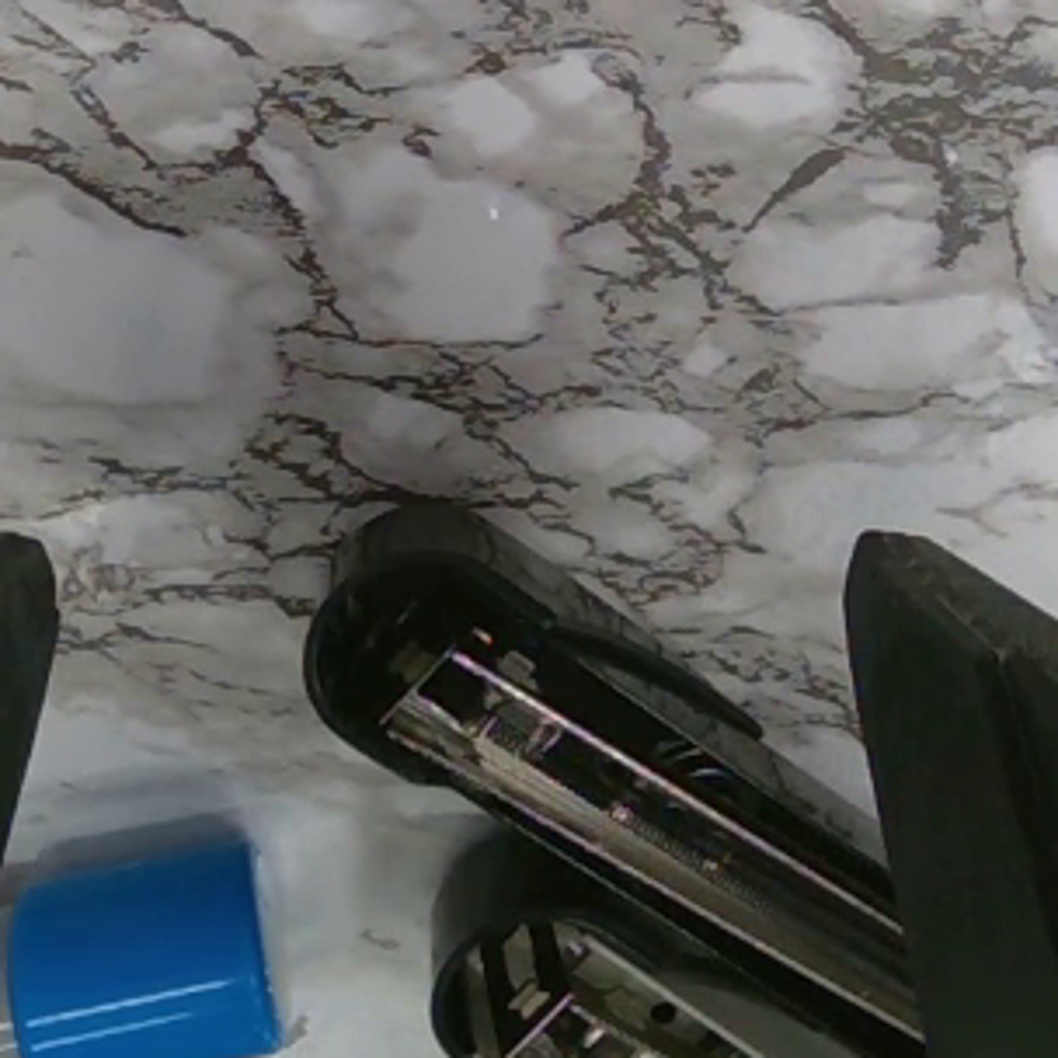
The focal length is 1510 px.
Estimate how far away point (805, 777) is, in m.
0.214
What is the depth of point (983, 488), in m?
0.209
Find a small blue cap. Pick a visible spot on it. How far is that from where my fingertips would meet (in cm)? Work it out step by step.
Where the fingertips would meet: at (455, 567), depth: about 14.9 cm
Small blue cap: at (140, 958), depth: about 18.7 cm
Ahead = object depth - fingertip depth = 18.7 - 14.9 = 3.8 cm
Right of the fingertips: about -4.1 cm
Down from the fingertips: about 5.4 cm
Distance = sqrt(ahead^2 + right^2 + down^2) = sqrt(3.8^2 + (-4.1)^2 + 5.4^2) = 7.8 cm
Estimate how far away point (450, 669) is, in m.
0.169
